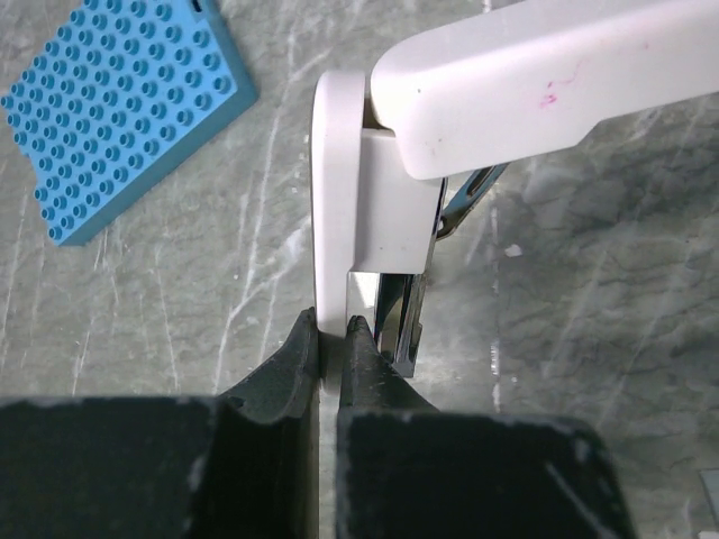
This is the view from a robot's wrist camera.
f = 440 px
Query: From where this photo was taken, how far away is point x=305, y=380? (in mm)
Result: The camera is 90 millimeters from point x=305, y=380.
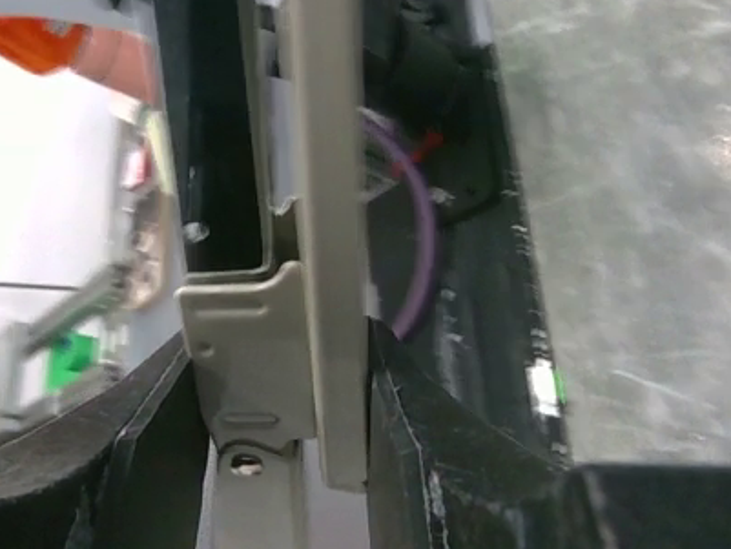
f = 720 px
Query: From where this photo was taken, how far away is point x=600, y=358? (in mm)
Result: The camera is 376 millimeters from point x=600, y=358.
